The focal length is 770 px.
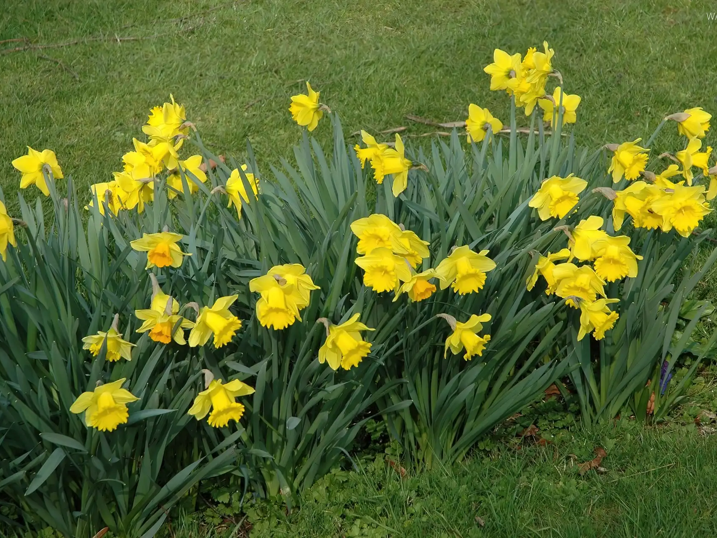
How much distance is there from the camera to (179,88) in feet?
16.6

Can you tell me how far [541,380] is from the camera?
227 cm

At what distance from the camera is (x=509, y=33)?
5213mm

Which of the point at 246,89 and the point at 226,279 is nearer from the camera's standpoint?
the point at 226,279

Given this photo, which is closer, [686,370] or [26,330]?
[26,330]

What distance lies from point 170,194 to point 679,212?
164cm

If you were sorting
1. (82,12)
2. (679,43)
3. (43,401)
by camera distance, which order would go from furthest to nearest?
(82,12) → (679,43) → (43,401)

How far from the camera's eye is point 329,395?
2.07 m

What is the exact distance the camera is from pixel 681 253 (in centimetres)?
246

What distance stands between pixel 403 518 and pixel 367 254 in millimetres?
797

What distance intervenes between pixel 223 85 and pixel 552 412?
3394 mm

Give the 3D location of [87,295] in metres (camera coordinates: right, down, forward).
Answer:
(-0.78, 0.08, 2.21)

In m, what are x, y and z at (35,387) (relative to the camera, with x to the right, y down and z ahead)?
(-0.82, 0.30, 1.96)

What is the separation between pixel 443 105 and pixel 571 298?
2793mm

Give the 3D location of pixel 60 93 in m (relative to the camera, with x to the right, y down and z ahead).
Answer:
(-1.95, -1.15, 5.03)

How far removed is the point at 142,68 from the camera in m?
5.26

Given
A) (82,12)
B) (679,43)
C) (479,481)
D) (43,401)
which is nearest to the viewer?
(43,401)

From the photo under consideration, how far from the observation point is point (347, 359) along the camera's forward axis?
6.22ft

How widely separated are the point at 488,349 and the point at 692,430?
80 centimetres

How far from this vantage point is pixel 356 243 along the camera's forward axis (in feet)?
7.29

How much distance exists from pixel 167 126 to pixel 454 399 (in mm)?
1291

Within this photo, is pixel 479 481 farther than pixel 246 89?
No

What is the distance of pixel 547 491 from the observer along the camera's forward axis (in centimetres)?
220
